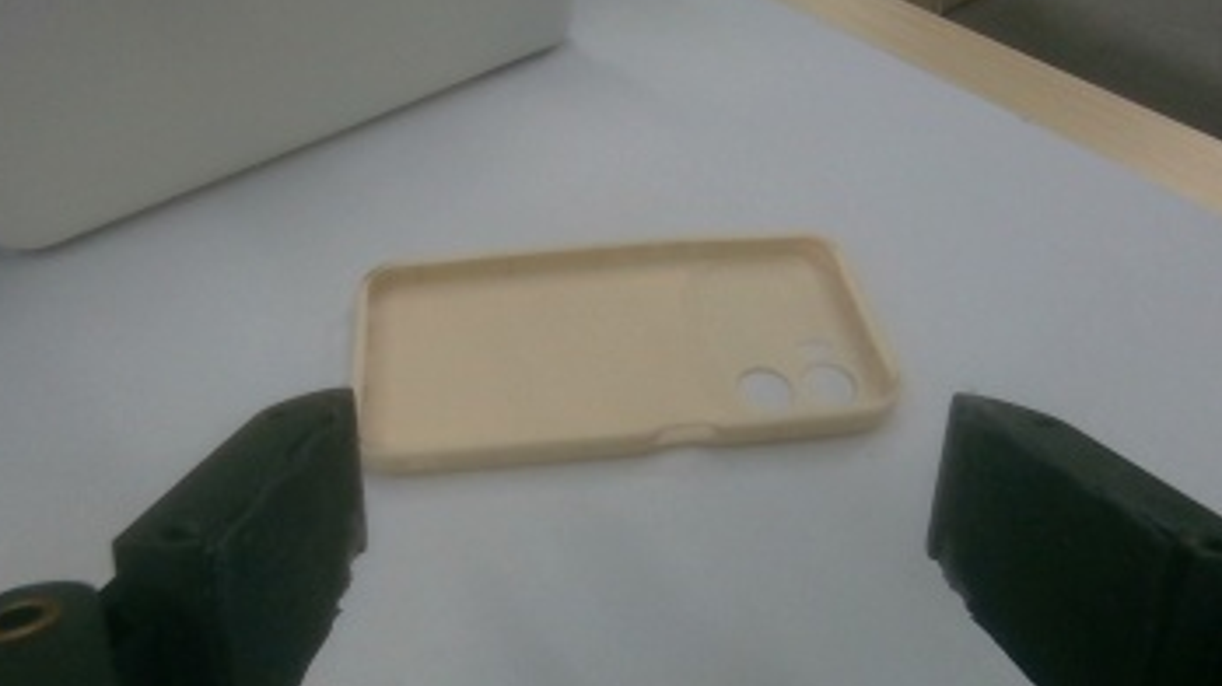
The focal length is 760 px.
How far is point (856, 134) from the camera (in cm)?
32.7
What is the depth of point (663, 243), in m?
0.272
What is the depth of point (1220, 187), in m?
0.340
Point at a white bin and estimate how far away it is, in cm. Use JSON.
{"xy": [78, 85], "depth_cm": 24.7}
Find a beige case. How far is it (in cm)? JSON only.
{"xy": [596, 351], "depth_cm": 25.0}
